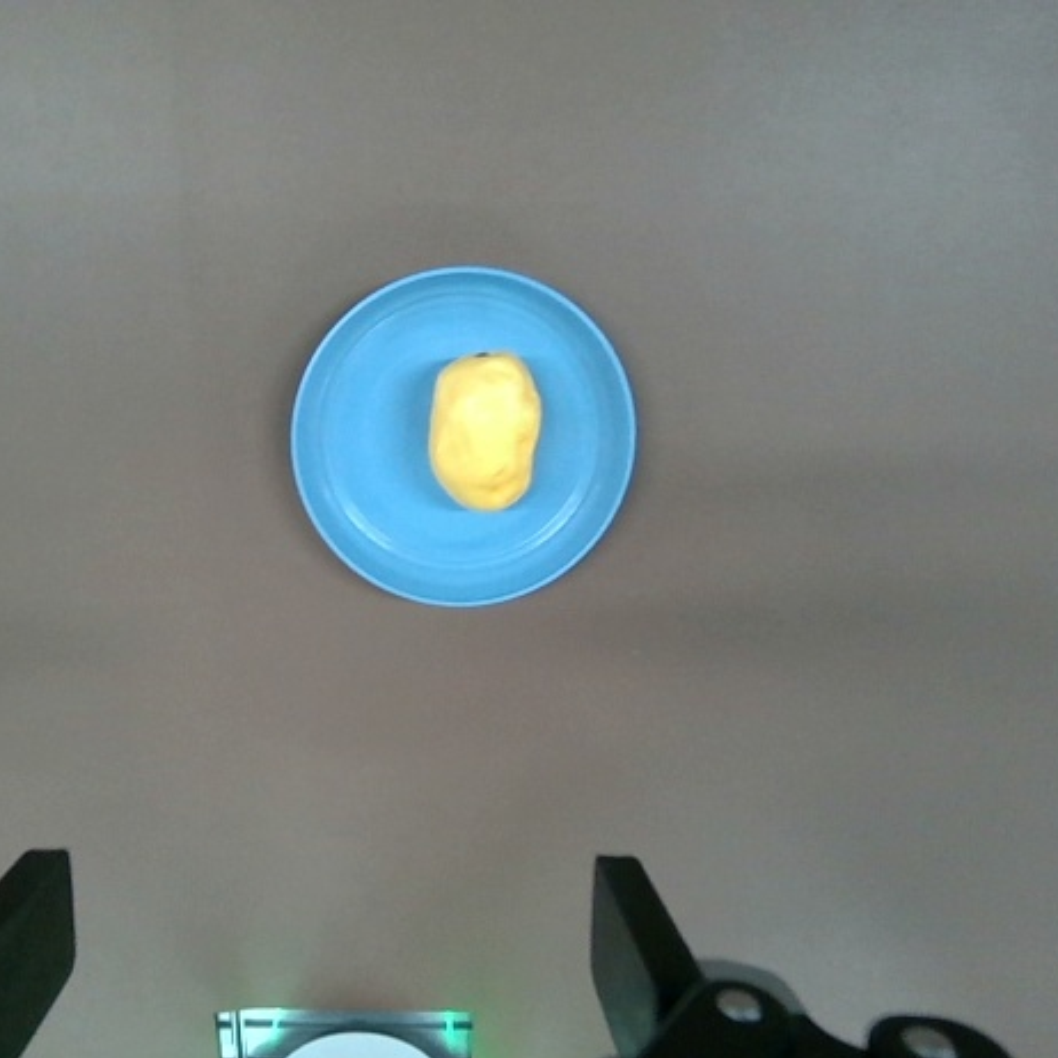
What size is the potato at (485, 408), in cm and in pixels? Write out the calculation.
Actual size ≈ 8.6 cm
Edge pixels: (485, 353), (485, 509)
Size in pixels = 509 − 353 = 156 px
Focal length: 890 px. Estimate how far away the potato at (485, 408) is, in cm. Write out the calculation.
Distance = focal length × actual size / size in pixels = 890 × 8.6 / 156 = 49.1 cm
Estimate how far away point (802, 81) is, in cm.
46.8
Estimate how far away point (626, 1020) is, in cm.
12.5
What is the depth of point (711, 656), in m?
0.564
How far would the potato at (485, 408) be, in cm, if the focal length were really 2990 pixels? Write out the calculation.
Distance = focal length × actual size / size in pixels = 2990 × 8.6 / 156 = 164.8 cm
